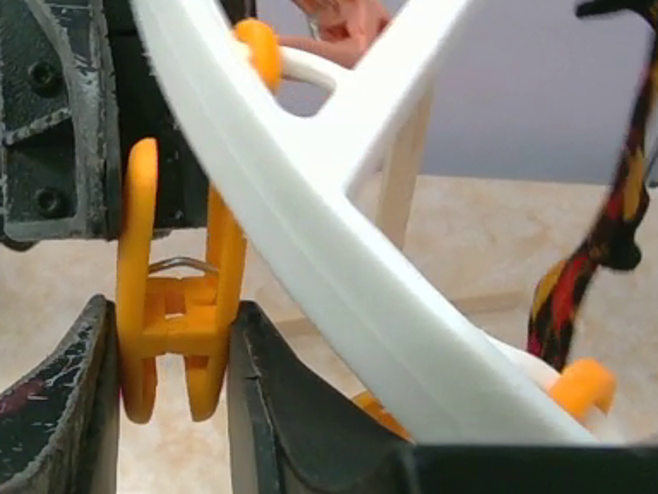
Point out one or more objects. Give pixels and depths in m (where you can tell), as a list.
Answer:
- orange clip [170,309]: 0.131 m
- dark patterned sock [617,206]
- hanger [334,258]

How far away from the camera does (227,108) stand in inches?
4.99

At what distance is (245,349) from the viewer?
0.381 ft

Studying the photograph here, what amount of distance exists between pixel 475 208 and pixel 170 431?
410 mm

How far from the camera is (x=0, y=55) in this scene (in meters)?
0.158

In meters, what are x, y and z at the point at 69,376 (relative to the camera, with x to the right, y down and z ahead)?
(-0.035, 0.017, 0.096)

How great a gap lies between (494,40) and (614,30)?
0.117 metres

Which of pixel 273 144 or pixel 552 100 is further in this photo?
pixel 552 100

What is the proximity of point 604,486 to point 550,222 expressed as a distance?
814mm

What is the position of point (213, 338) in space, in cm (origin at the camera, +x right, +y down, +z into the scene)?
(-2.1, 1.6, 12.9)

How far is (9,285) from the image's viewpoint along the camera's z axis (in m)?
0.672

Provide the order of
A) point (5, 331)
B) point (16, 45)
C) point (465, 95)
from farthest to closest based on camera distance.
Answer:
1. point (465, 95)
2. point (5, 331)
3. point (16, 45)

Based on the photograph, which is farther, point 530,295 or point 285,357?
point 530,295

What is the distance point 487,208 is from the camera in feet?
2.706

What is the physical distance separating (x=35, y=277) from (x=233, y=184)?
621 mm

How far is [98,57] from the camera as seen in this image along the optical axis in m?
0.155

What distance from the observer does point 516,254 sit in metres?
0.781

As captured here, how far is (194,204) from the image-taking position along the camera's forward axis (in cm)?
18.2
